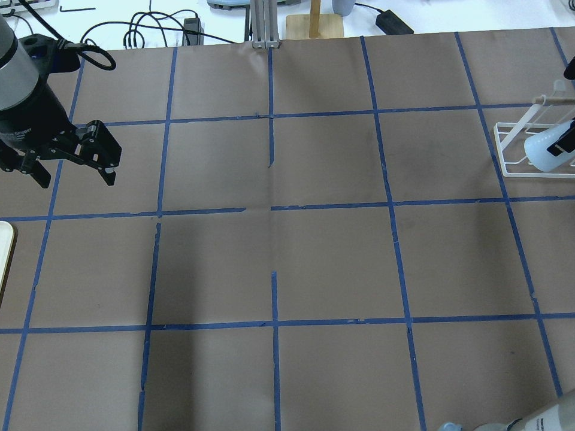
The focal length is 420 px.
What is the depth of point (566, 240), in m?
0.822
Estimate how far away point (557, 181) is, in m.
0.871
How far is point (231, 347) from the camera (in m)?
0.772
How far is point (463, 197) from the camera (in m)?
0.870
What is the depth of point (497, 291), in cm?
79.0
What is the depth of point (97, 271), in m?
0.847
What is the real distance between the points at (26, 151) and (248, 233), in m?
0.465
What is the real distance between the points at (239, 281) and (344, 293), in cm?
20.4
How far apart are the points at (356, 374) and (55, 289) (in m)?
0.602
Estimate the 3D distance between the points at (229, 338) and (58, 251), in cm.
40.5
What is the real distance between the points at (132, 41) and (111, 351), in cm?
84.0
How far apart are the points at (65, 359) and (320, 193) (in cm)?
59.3
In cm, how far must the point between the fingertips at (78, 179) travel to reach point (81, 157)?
7.9
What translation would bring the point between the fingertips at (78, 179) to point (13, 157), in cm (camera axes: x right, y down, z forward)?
-6.4, -2.5, -4.3
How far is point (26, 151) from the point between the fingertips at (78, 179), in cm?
9.2
